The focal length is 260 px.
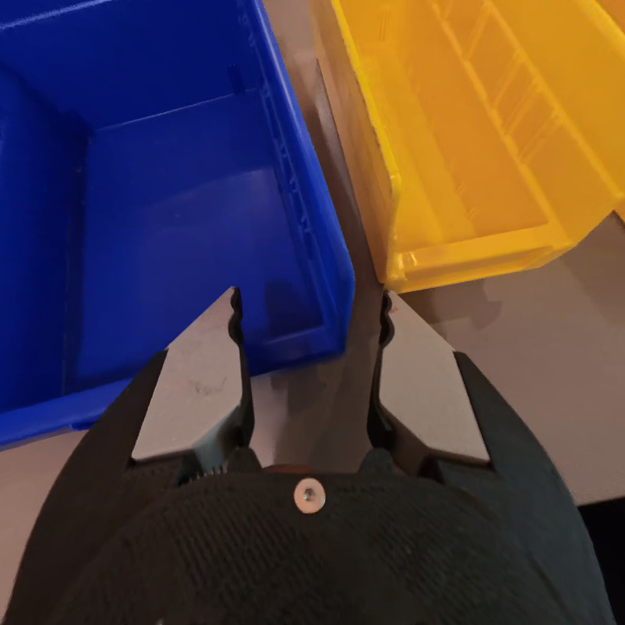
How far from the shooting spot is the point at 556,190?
0.133m

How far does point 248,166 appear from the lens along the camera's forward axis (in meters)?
0.233

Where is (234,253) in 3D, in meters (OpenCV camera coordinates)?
(-0.062, -0.047, 0.207)

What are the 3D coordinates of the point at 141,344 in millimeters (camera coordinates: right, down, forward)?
(-124, 23, 191)

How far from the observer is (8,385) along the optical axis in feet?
0.517

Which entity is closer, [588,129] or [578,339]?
[588,129]

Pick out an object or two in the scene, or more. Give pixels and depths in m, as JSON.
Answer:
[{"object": "empty blue bin", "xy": [169, 219], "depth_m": 0.222}, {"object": "empty yellow bin", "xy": [473, 169], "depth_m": 0.186}]

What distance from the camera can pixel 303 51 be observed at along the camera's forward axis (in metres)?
0.276

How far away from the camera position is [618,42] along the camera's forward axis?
0.101 meters

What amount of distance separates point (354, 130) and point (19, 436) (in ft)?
0.766

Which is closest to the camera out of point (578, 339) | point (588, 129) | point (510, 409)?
point (510, 409)

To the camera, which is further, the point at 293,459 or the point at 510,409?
the point at 293,459

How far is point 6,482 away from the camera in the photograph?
171mm

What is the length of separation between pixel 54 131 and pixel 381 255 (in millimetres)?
307

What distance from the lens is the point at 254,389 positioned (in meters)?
0.176

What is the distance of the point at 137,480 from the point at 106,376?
0.556 ft

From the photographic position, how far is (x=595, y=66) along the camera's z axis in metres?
0.109

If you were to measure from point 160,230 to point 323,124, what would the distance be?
0.175m
